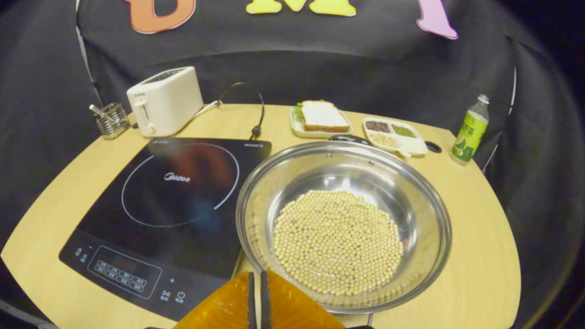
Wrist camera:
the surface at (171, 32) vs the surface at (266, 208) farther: The surface at (171, 32).
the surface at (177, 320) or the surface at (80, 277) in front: The surface at (177, 320).
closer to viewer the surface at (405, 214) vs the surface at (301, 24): The surface at (405, 214).
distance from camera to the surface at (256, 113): 63.7 cm.
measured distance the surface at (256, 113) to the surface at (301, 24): 39.9 cm.
